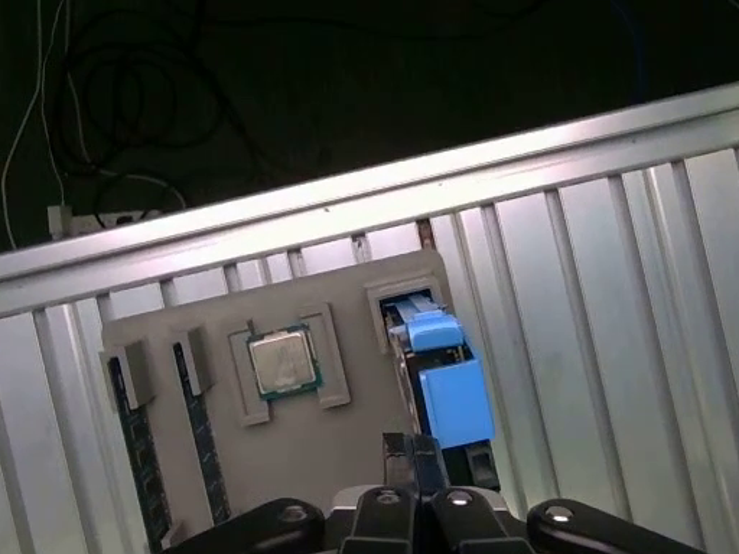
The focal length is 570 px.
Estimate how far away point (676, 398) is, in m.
0.348
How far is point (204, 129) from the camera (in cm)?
119.7
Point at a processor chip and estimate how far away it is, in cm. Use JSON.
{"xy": [282, 354], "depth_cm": 32.6}
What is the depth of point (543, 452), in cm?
34.8
